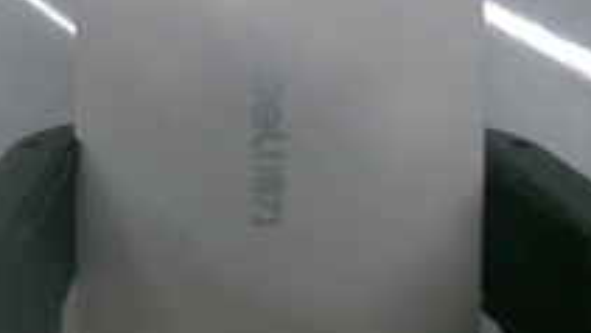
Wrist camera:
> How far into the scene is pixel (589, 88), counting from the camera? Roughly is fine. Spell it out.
One hundred fifteen millimetres
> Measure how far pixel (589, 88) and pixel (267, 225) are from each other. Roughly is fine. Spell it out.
Sixty-seven millimetres
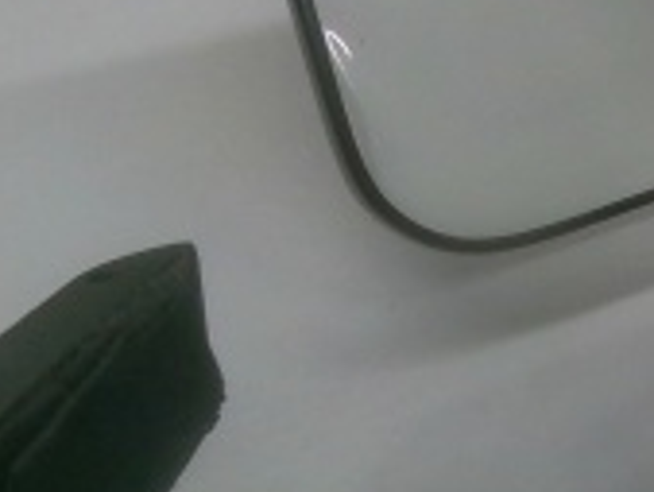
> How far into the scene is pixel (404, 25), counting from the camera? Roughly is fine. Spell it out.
One hundred seventy-six millimetres
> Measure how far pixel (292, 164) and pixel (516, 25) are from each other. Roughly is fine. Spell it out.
Ninety-three millimetres
